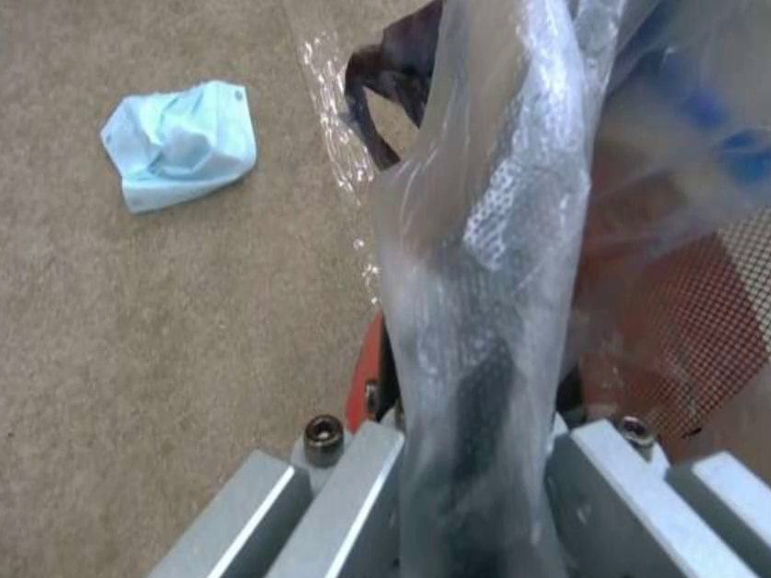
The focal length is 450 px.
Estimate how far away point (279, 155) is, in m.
0.410
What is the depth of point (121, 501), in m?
0.328
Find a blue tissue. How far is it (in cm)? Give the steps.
Pixel: (182, 144)
Endpoints: (110, 160), (253, 129)
Size in the image = √((253 − 110)² + (160 − 129)²) = 146 px
Real size ≈ 12.2 cm
Distance = focal length × real size / size in the image = 450 × 12.2 / 146 = 37.6 cm
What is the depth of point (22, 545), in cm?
31.4
